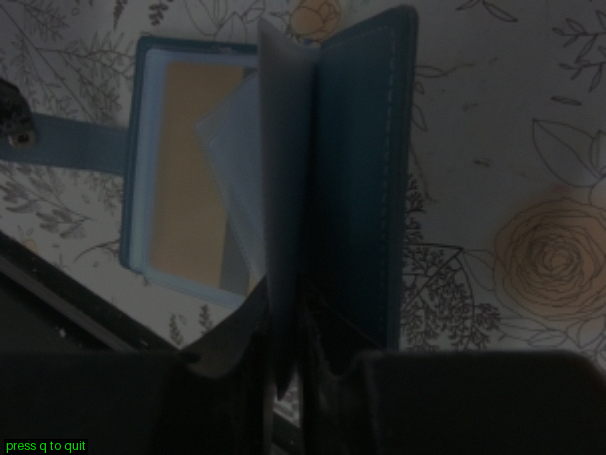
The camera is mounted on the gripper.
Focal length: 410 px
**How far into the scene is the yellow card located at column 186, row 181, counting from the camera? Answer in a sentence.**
It's roughly 6.7 inches from the lens.

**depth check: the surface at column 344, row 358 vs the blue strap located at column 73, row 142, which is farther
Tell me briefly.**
The blue strap located at column 73, row 142.

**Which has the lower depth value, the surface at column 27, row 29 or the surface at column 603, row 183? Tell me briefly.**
Should be the surface at column 603, row 183.

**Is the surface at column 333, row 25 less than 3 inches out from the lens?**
No

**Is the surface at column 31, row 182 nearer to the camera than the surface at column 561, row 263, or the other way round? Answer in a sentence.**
I'd say the surface at column 561, row 263.

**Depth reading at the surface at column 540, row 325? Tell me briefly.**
Depth: 5.3 inches.

